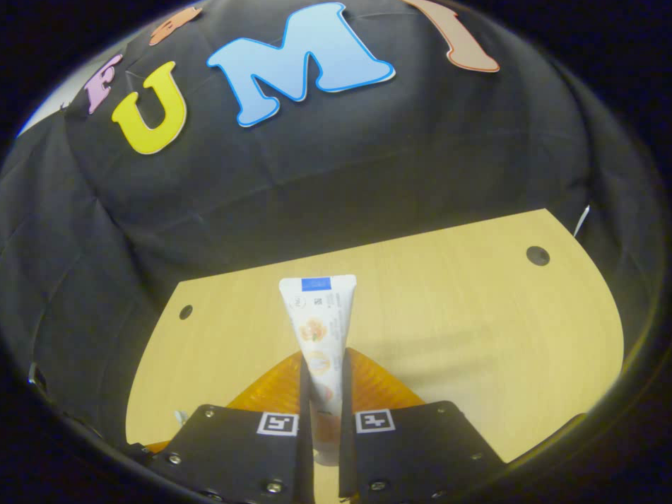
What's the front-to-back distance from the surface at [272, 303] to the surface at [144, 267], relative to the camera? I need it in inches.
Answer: 10.7 inches farther.
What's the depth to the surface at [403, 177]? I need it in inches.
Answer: 17.5 inches, roughly.
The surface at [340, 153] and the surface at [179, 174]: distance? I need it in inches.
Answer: Somewhere around 16.5 inches.
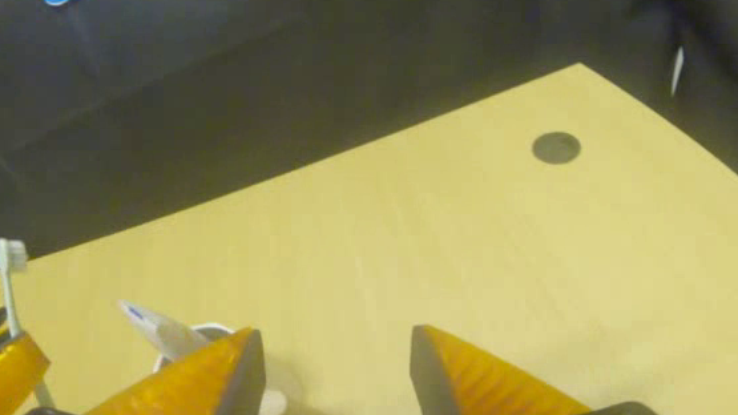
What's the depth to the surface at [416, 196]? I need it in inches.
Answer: 17.7 inches, roughly.
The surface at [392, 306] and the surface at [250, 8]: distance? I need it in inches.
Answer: Somewhere around 16.3 inches.
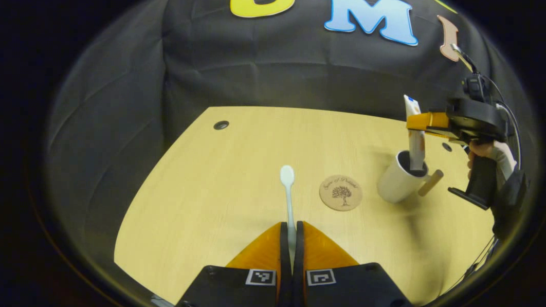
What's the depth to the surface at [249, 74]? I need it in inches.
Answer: 25.2 inches, roughly.
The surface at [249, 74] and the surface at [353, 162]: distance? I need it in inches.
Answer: Somewhere around 22.8 inches.
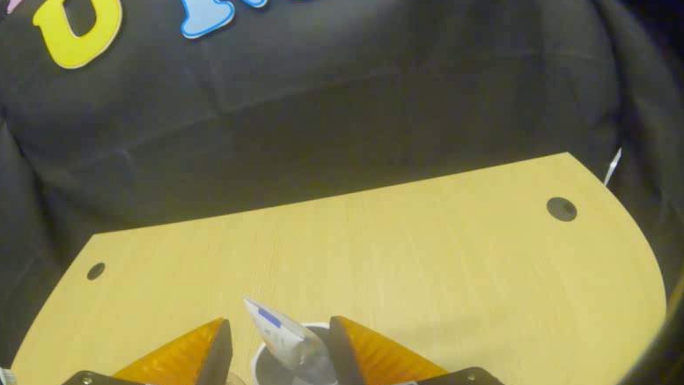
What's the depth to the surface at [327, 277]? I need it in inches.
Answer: 12.9 inches, roughly.
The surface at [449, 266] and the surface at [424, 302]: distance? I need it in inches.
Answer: Somewhere around 2.4 inches.
